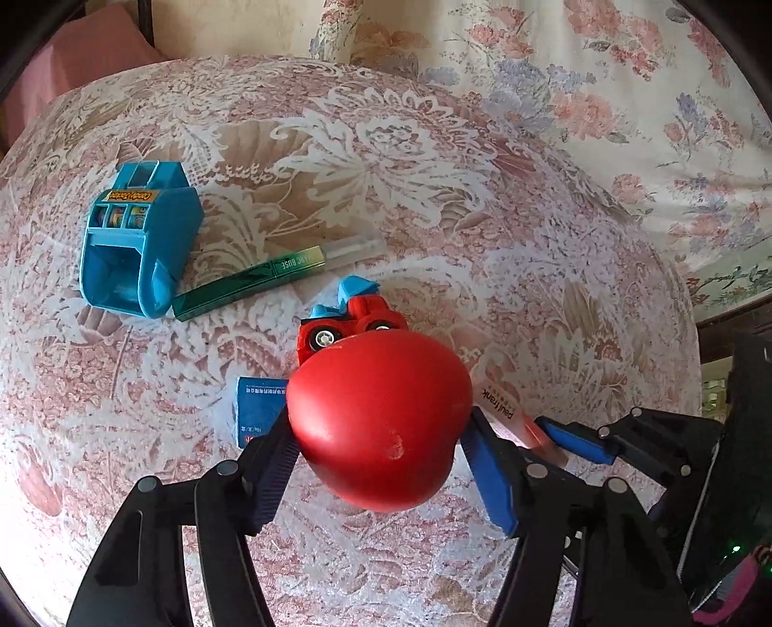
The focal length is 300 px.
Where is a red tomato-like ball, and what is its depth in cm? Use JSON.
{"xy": [379, 408], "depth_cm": 8.4}
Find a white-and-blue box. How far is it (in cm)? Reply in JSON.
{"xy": [261, 399], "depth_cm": 11.9}
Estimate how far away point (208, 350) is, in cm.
13.7
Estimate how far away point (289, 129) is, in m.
0.181
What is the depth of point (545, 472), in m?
0.070
